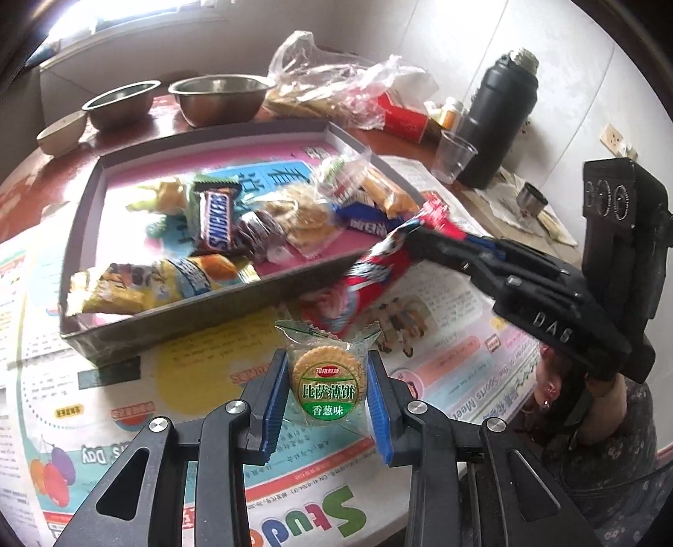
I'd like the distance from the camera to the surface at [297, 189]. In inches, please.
7.8

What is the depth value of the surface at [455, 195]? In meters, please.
0.373

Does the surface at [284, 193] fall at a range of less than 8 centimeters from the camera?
no

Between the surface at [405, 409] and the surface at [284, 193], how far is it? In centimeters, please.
17.2

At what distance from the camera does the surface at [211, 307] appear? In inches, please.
5.1

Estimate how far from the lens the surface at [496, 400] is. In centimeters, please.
16.7

